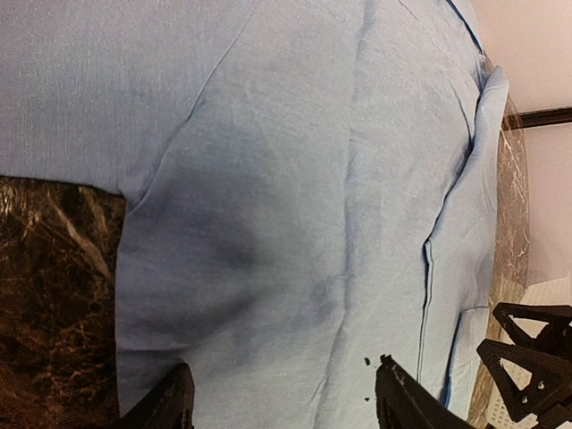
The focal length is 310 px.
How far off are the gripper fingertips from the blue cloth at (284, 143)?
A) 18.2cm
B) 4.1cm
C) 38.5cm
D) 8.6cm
D
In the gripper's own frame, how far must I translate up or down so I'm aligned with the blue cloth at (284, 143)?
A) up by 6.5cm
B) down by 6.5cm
A
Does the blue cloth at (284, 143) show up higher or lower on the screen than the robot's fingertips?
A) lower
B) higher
B
